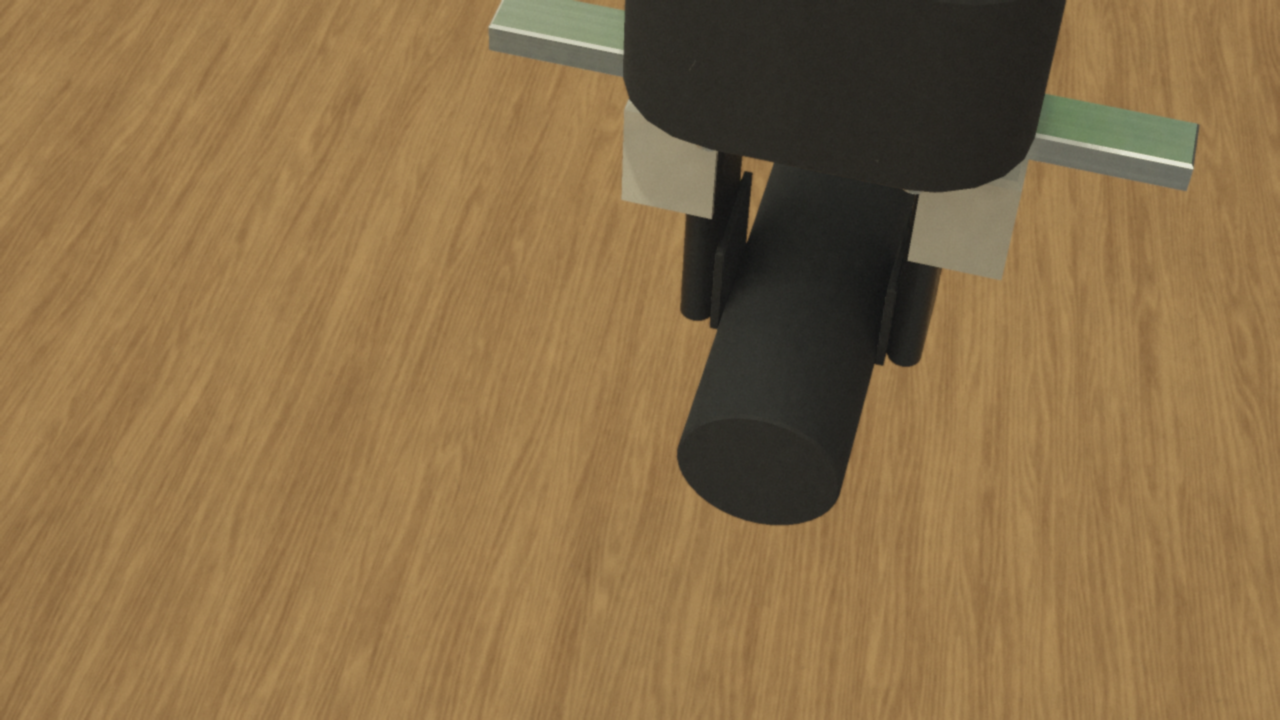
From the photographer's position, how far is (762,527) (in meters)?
1.976

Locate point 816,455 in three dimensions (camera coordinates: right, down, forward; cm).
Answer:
(3.0, 1.6, 35.7)

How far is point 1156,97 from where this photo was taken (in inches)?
102.14

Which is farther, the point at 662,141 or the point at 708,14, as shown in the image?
the point at 662,141

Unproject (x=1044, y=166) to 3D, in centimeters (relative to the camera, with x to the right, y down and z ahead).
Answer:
(48.2, -23.1, 247.4)

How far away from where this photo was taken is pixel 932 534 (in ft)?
6.430

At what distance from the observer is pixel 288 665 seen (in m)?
1.852

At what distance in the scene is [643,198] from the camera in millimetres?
366

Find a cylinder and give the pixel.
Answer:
(794,349)

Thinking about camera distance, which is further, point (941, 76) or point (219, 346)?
point (219, 346)

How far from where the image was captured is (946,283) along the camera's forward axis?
2288 millimetres

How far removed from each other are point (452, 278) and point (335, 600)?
0.524 m

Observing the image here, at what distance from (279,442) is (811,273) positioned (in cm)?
177.7

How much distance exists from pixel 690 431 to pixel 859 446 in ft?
5.646

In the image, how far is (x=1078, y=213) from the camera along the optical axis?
7.842ft

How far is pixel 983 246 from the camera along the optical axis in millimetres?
352

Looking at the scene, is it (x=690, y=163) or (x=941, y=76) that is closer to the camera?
(x=941, y=76)

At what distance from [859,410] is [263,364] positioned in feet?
6.215
